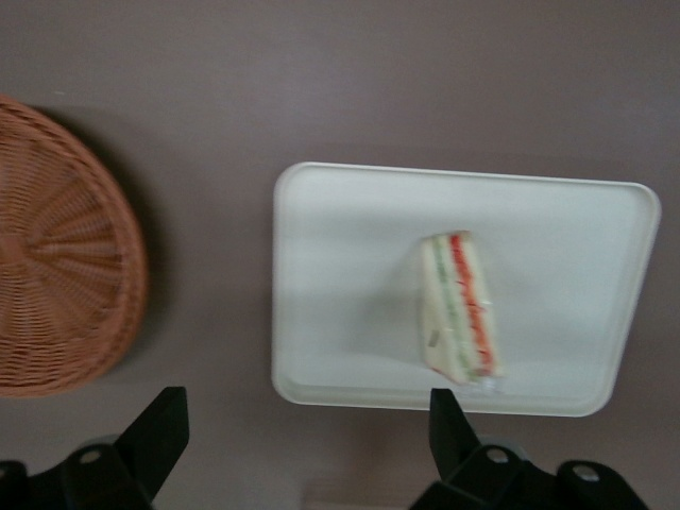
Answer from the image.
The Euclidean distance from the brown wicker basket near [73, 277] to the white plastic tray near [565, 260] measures 50.8 cm.
